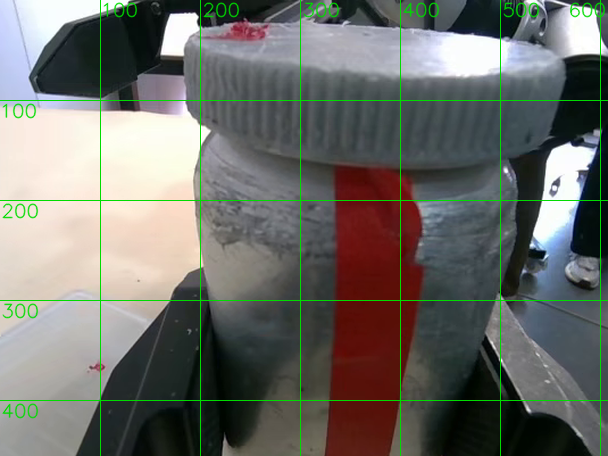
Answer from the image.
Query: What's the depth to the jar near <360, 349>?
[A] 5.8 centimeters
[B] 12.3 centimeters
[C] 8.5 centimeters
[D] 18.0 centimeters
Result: A
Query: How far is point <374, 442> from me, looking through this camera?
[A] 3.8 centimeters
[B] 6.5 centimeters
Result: B
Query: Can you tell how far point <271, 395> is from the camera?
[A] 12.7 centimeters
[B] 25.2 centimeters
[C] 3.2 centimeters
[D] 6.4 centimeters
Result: D
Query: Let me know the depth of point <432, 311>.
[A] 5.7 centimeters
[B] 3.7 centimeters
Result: A
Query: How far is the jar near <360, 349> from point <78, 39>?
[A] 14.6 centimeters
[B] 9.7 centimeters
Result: A
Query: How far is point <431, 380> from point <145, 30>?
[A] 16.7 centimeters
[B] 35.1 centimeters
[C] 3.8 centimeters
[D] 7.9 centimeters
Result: A
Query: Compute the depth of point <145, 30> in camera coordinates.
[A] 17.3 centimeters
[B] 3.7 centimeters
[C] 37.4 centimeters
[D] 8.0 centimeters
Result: A
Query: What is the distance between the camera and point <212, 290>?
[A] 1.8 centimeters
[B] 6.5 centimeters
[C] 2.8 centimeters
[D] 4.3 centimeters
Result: B
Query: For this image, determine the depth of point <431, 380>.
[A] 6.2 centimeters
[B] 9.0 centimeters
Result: A
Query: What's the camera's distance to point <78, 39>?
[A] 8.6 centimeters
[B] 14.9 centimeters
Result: B
